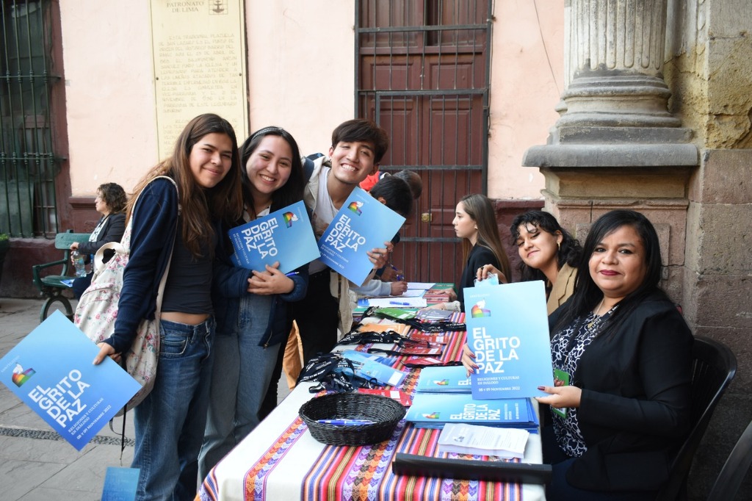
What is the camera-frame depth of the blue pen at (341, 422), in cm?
185.9
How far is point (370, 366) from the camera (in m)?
2.348
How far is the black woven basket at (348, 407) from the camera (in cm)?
189.0
